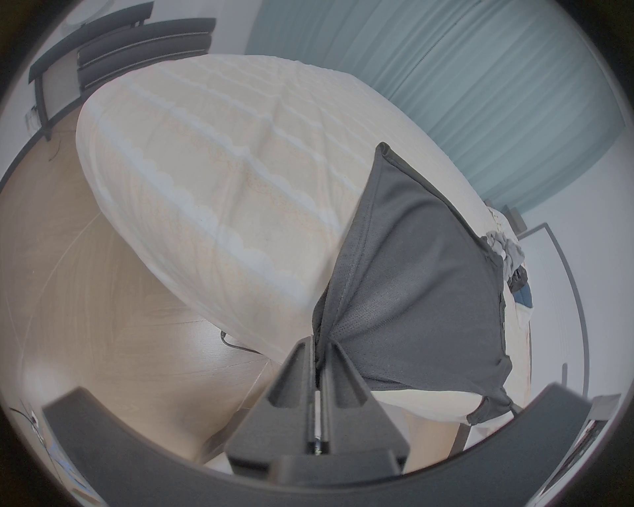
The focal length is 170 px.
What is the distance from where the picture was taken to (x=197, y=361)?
0.365 metres

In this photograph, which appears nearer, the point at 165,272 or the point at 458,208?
the point at 165,272

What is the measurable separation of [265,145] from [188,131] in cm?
8.8

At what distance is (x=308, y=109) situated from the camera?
25.3 cm

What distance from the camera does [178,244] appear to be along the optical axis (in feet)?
0.376

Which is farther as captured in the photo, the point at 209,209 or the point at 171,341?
the point at 171,341

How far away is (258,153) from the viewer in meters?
0.159

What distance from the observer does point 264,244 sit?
13.0cm

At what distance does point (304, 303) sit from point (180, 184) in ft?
0.470

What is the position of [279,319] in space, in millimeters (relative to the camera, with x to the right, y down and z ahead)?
(-29, 51, 128)

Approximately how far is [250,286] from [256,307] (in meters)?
0.017

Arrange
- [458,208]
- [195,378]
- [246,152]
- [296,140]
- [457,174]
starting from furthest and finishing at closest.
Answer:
[457,174] > [458,208] > [195,378] > [296,140] > [246,152]

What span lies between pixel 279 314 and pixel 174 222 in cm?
11.2

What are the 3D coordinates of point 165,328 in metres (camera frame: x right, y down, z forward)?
(-0.420, 0.209, 0.357)

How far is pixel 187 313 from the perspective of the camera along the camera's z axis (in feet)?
1.319

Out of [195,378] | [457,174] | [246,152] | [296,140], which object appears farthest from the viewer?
[457,174]

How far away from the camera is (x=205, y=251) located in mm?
116

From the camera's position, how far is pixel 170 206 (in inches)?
4.33

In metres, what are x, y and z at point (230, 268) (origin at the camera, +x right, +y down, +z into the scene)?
(-0.064, 0.011, 0.119)

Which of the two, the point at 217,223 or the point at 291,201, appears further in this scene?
the point at 291,201

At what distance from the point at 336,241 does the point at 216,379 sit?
0.514 meters

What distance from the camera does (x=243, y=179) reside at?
0.461ft

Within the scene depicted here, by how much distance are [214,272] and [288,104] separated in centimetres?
29.6
